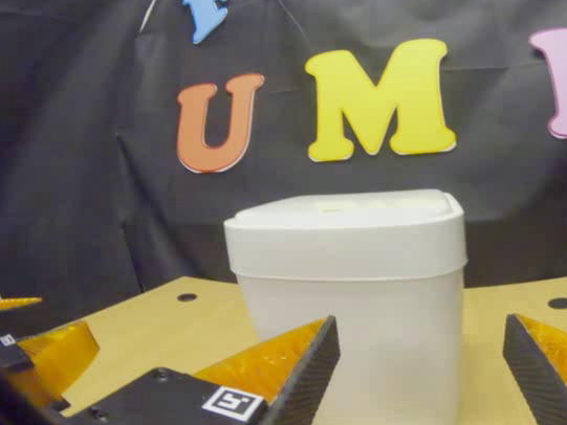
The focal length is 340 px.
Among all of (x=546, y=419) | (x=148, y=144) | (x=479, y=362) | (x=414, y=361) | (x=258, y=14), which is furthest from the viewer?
(x=148, y=144)

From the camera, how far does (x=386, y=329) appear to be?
23.6 centimetres

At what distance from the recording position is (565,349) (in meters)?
0.08

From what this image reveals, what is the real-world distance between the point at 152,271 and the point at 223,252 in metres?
0.37

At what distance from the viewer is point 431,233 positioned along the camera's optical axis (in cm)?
20.8

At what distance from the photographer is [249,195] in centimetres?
89.3

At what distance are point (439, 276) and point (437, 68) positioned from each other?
0.63 metres

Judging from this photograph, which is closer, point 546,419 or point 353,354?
point 546,419

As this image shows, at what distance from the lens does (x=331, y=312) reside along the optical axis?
249 mm

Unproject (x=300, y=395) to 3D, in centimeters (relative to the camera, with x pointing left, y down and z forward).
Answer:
(0.2, 7.4, 10.5)

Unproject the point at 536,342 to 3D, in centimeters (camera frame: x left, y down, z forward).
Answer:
(-9.1, 6.4, 9.6)

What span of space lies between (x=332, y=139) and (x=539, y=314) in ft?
2.05

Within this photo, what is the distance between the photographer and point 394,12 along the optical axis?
2.158 ft

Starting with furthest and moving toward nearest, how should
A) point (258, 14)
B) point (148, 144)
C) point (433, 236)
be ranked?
point (148, 144), point (258, 14), point (433, 236)

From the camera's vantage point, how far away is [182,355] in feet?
1.83

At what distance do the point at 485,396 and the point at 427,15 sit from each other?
2.901 ft

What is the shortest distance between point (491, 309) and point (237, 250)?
0.54 m

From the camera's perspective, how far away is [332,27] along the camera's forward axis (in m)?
0.74

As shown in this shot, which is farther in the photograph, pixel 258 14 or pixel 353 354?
pixel 258 14

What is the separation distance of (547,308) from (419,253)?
1.645 ft

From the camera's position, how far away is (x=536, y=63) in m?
0.49

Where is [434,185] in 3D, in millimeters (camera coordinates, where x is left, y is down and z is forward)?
(-324, -64, 667)
